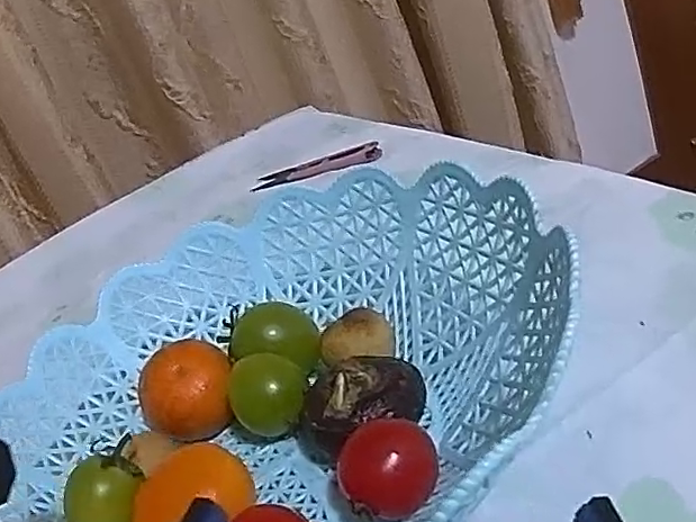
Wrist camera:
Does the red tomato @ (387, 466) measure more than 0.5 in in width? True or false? true
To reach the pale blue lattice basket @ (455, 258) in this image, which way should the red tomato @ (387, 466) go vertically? up
